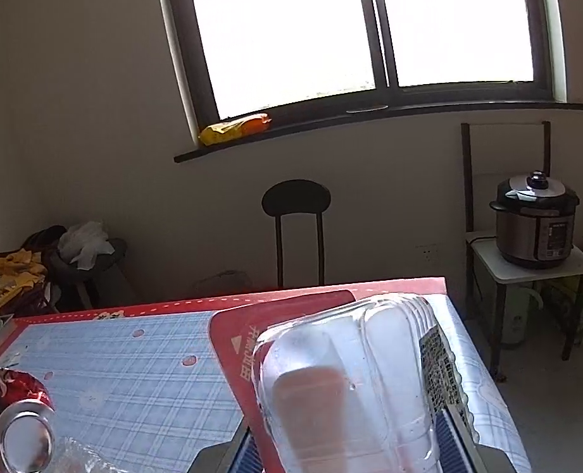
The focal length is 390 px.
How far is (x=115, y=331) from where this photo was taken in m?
0.73

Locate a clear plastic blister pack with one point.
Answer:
(372, 448)

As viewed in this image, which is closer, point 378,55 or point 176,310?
point 176,310

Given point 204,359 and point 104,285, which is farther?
point 104,285

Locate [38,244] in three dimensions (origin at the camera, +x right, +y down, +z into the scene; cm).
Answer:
(-104.0, -2.3, 136.0)

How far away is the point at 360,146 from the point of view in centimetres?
135.1

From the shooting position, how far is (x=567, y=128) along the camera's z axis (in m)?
1.20

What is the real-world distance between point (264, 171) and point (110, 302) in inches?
34.78

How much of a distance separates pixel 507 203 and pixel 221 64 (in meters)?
1.15

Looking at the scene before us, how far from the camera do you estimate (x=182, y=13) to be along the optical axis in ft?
4.29

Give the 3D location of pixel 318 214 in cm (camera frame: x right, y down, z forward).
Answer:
(8.6, -7.1, 125.6)

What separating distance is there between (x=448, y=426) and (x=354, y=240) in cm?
142.1

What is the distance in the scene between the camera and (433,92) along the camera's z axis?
136.2cm

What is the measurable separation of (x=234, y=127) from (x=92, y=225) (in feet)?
2.12

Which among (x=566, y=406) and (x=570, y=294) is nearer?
(x=566, y=406)

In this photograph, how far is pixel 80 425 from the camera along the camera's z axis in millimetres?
487

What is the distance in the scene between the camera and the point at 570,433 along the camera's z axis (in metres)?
0.88

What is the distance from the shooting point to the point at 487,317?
52.02 inches
